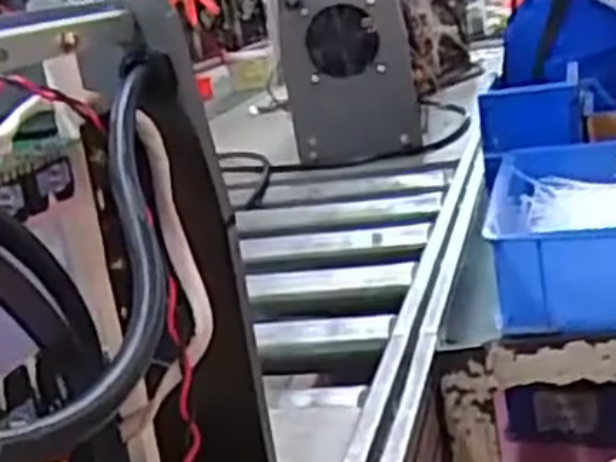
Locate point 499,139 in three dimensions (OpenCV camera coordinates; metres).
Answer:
(0.206, -0.099, 1.039)

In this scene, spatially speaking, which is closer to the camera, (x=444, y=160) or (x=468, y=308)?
(x=468, y=308)

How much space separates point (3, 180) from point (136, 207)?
0.058m

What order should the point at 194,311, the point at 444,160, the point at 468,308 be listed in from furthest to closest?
1. the point at 444,160
2. the point at 468,308
3. the point at 194,311

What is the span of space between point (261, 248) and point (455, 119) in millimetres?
702

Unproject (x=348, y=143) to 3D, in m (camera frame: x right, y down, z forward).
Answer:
(0.066, -0.141, 1.551)

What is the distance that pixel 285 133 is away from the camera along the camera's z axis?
7.424 ft

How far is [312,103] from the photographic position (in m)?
1.566

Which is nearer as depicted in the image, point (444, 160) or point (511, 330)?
point (511, 330)

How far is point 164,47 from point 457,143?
45.30 inches

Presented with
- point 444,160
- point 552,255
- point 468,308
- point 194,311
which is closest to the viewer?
point 194,311

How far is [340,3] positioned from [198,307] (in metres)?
1.149

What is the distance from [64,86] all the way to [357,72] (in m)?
1.142

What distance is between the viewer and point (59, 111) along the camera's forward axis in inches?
17.44

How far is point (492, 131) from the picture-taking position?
40.91 inches

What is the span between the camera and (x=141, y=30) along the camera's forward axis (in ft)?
1.667

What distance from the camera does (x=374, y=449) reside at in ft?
2.160

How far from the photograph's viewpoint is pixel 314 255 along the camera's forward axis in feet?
4.010

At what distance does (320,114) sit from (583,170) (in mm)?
678

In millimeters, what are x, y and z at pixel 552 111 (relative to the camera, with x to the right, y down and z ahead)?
(268, -131, 1053)

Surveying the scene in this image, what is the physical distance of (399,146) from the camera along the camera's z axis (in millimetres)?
1556

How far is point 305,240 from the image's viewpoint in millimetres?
1214

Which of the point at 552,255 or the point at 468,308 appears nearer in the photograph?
the point at 552,255
